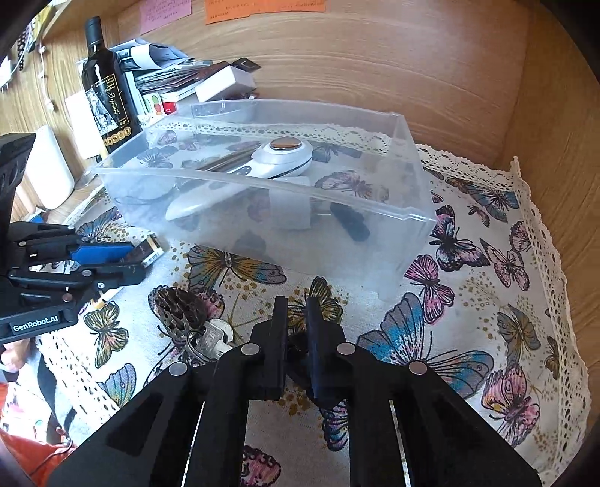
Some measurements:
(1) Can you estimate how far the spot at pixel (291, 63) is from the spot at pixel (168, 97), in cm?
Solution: 20.0 cm
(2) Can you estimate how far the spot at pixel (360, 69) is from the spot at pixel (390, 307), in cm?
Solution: 32.9 cm
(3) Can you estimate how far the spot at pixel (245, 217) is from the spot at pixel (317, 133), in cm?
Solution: 16.5 cm
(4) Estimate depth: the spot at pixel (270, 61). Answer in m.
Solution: 0.285 m
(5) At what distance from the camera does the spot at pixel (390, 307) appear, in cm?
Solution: 14.2 cm
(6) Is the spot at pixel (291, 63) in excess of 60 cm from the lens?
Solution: no
